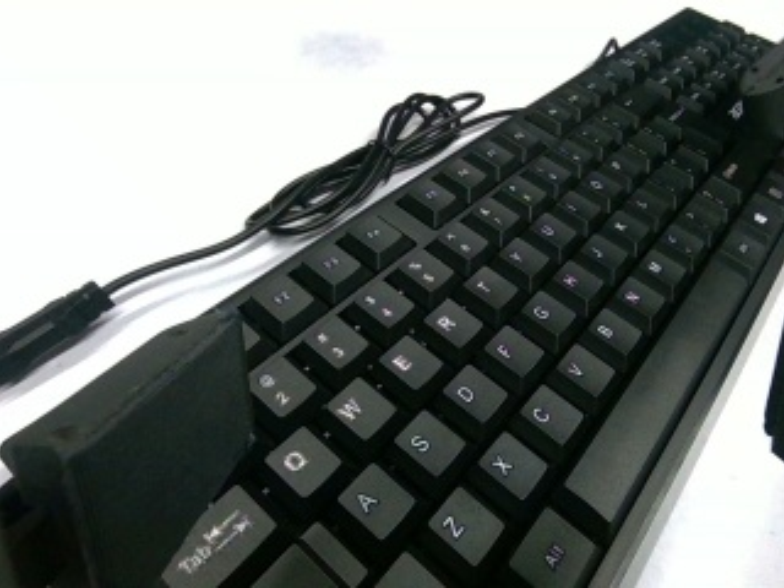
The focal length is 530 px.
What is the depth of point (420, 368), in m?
0.146
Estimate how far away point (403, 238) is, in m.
0.177
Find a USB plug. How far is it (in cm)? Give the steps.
Pixel: (18, 349)
Edge pixels: (11, 328), (33, 366)
Size in pixels = sqrt((33 - 11)**2 + (366 - 328)**2) = 44 px
Real size ~ 1.2 cm
Distance = focal length * real size / size in pixels = 530 * 1.2 / 44 = 14.5 cm
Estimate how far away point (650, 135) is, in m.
0.243
